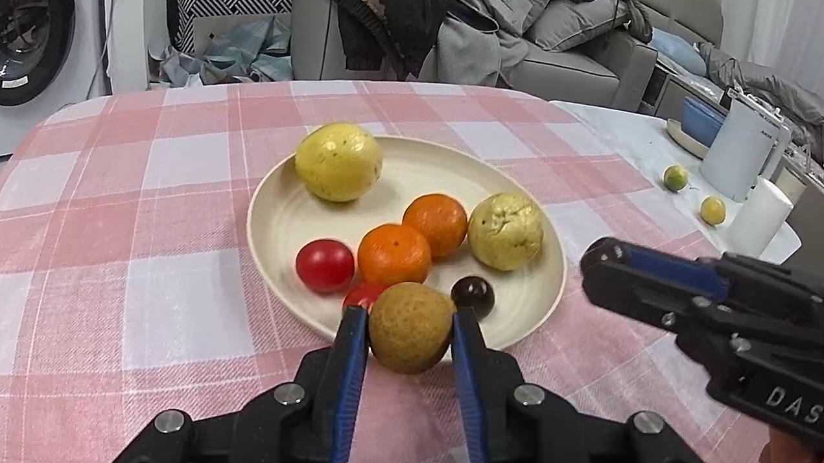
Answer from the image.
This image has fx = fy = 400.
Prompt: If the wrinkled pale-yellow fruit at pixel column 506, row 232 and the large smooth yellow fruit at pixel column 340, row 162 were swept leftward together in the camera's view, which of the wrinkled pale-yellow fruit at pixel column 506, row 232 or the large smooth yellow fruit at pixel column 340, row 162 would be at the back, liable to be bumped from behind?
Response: the wrinkled pale-yellow fruit

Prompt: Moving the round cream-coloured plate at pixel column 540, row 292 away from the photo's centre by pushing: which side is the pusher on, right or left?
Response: left

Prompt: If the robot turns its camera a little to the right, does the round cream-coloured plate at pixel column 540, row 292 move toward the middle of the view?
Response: yes

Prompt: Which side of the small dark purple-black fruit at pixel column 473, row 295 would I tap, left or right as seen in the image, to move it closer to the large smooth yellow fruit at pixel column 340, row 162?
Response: right

